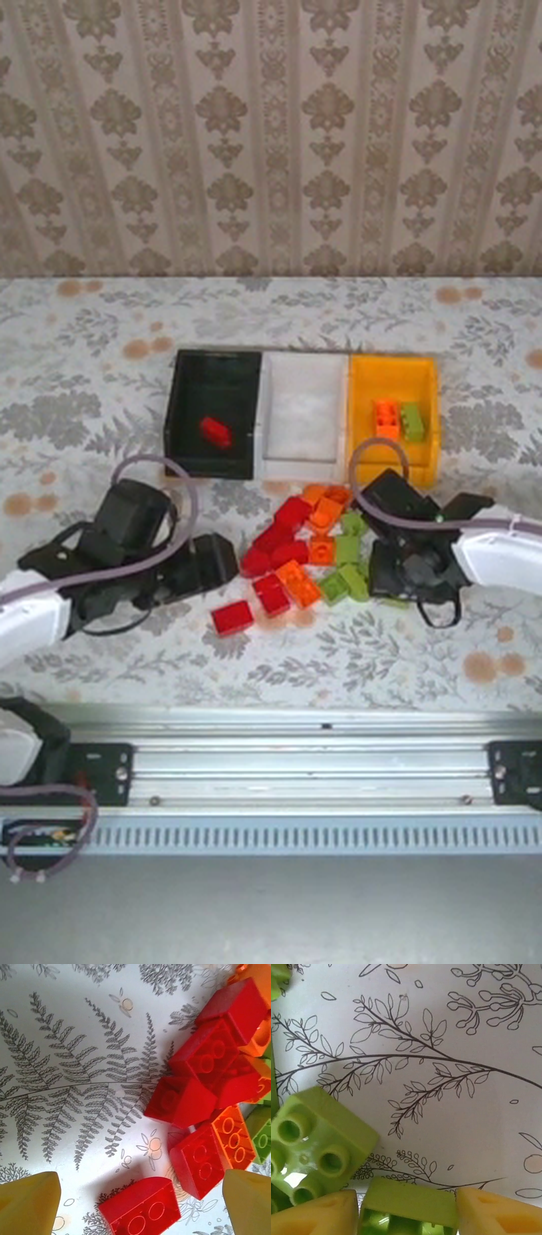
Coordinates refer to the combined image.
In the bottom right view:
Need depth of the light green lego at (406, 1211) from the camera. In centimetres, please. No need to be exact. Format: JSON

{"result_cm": 8}

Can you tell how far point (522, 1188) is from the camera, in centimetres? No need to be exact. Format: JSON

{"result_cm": 10}

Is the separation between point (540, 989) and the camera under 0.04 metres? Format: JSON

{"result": false}

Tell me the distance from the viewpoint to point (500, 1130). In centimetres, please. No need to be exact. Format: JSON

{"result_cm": 10}

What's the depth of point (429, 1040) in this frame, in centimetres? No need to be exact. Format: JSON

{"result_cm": 9}

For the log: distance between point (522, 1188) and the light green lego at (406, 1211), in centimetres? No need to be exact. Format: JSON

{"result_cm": 5}

